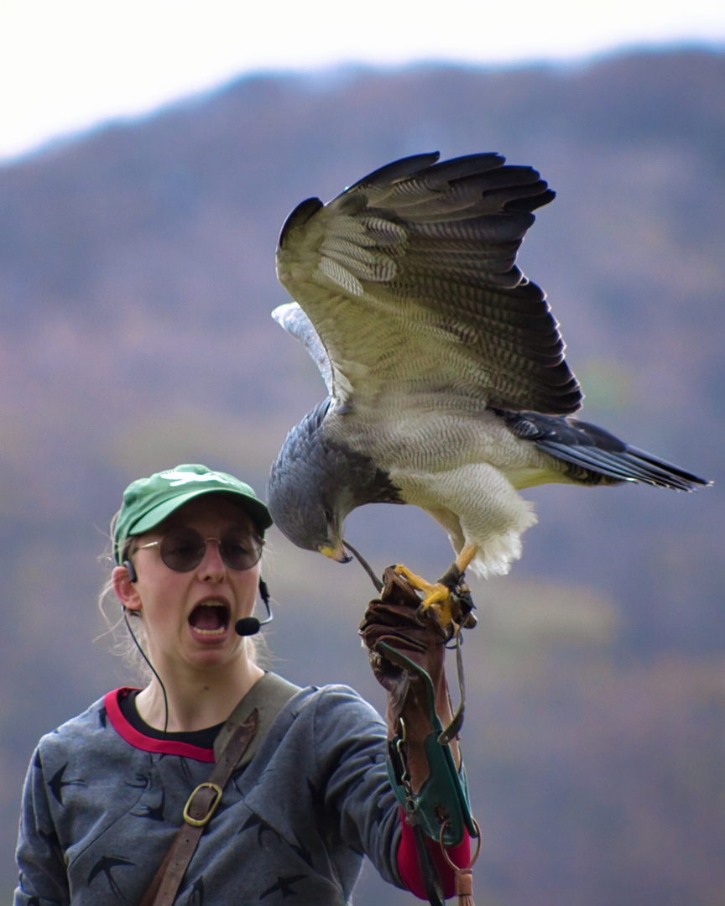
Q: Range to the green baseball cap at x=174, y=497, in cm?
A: It's roughly 140.9 centimetres from the lens.
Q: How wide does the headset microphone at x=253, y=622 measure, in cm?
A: 3.0 centimetres, roughly.
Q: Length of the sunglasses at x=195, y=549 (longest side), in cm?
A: 13.3 centimetres, roughly.
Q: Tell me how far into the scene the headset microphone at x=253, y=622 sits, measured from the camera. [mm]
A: Estimated at 1380 millimetres.
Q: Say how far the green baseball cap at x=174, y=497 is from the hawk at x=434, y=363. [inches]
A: About 13.2 inches apart.
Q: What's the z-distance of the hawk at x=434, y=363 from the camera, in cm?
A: That's 151.0 centimetres.
